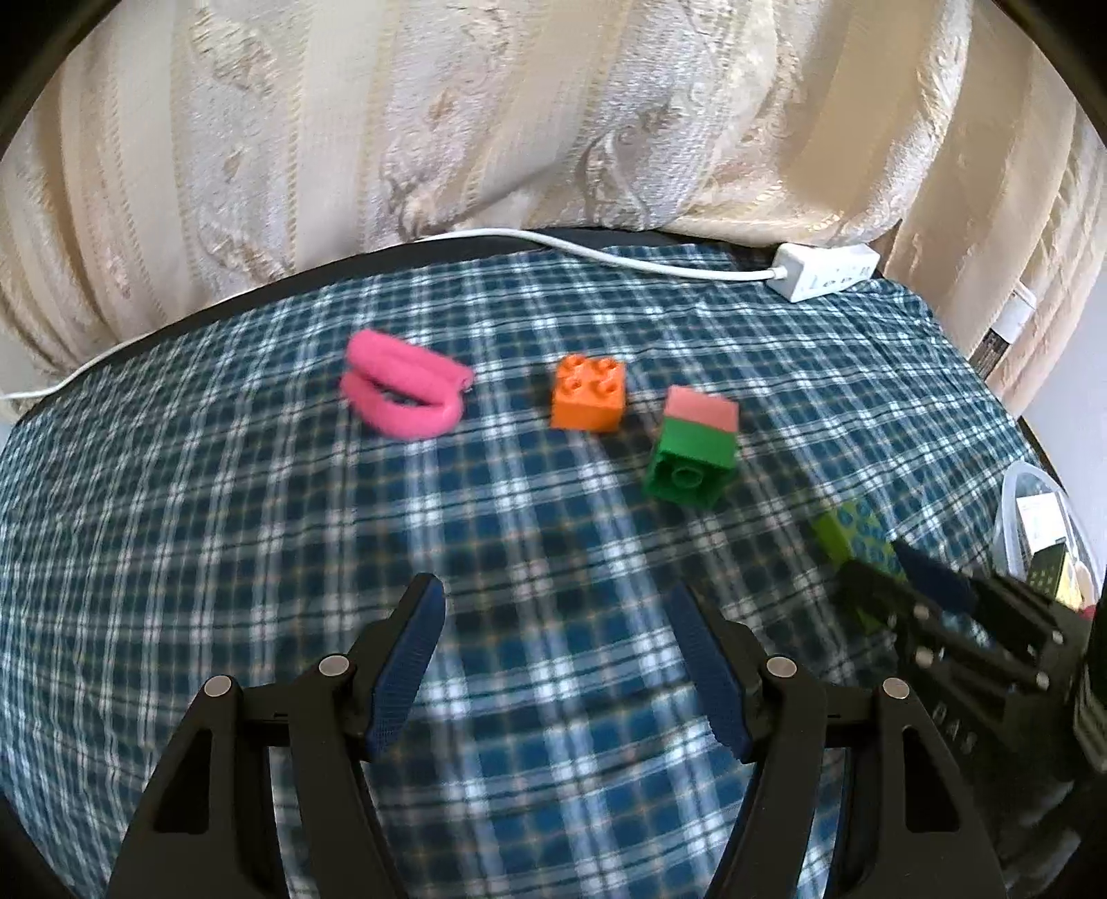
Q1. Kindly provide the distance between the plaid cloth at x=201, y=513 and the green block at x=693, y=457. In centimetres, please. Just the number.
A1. 23.3

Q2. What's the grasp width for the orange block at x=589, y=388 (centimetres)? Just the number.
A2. 3.2

